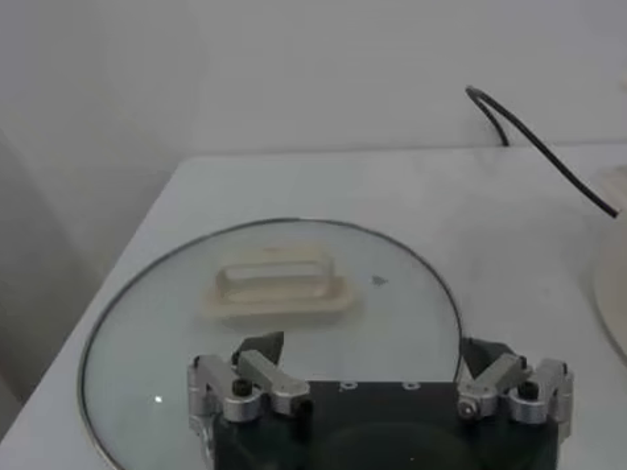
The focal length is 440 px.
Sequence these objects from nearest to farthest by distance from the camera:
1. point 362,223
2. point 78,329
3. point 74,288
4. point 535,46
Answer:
1. point 78,329
2. point 362,223
3. point 535,46
4. point 74,288

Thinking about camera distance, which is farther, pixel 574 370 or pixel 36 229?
pixel 36 229

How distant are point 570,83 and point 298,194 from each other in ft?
1.261

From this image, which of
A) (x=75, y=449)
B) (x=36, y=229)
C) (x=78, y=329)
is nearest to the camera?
(x=75, y=449)

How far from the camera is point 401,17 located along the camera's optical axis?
19.50 inches

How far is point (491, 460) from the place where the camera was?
0.122 m

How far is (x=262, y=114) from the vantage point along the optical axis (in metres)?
0.562

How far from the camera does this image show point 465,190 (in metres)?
0.483

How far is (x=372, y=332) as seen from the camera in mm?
313

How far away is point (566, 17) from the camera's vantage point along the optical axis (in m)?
0.490

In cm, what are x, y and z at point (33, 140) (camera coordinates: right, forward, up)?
(-35.6, 58.3, 12.1)

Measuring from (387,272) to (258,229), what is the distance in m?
0.140

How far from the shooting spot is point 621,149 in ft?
1.859

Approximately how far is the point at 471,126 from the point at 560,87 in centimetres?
12.1

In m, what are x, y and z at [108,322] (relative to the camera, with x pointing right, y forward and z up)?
(-0.154, 0.341, -0.067)

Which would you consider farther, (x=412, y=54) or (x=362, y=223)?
(x=412, y=54)

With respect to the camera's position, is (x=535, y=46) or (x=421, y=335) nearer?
(x=421, y=335)

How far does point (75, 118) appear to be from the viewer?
22.28 inches

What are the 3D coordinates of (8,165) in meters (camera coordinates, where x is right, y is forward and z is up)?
(-0.400, 0.604, 0.091)

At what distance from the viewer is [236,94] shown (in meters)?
0.548

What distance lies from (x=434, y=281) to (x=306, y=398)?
0.233m

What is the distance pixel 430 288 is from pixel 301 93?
0.318 meters

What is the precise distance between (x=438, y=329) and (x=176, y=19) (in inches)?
17.29
